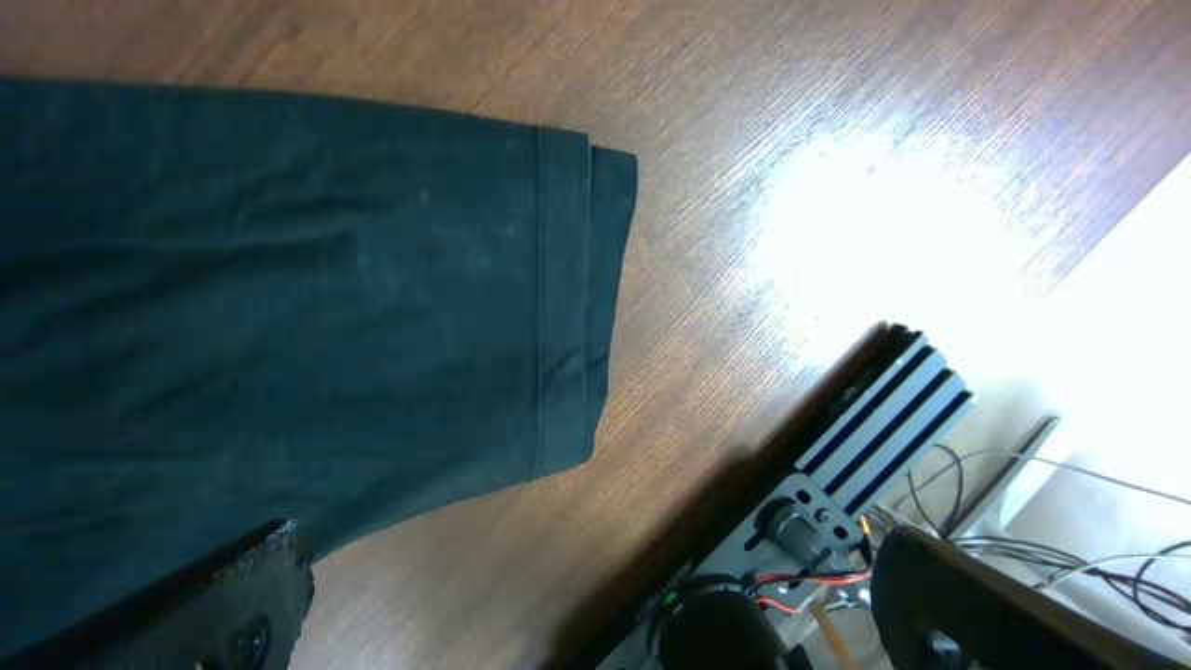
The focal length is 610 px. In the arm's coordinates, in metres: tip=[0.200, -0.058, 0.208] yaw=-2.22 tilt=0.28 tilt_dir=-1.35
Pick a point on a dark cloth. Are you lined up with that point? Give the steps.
Dark cloth: at (311, 270)
Where the gripper would land: (514, 312)
Gap right in the picture ≈ -0.094 m
Gap up in the picture ≈ 0.023 m
Picture right, in the arm's axes = (cos(yaw), sin(yaw)) = (cos(-2.22), sin(-2.22)) = (-0.605, -0.797)
Picture up, in the arm's axes = (-sin(yaw), cos(yaw)) = (0.797, -0.605)
Move = gap right * picture right + gap up * picture up = -0.094 * (-0.605, -0.797) + 0.023 * (0.797, -0.605) = (0.075, 0.061) m
Target = tip + move = (0.200, -0.058) + (0.075, 0.061) = (0.275, 0.003) m
Distance to move = sqrt(0.075^2 + 0.061^2) = 0.097 m
Lined up (within 0.02 m)? 0.097 >= 0.02, so no
